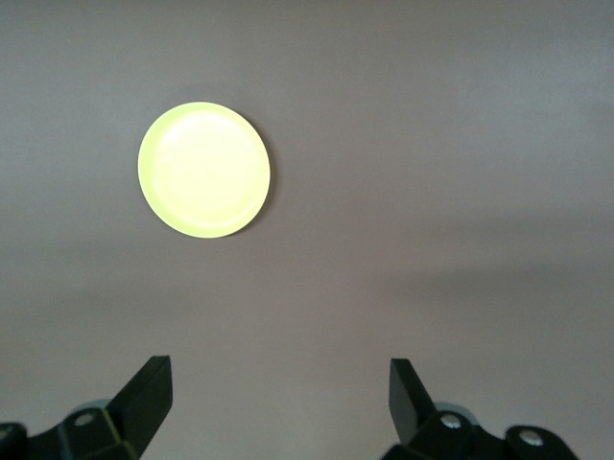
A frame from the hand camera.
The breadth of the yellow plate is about 18.5 cm.
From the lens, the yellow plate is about 52.1 cm away.
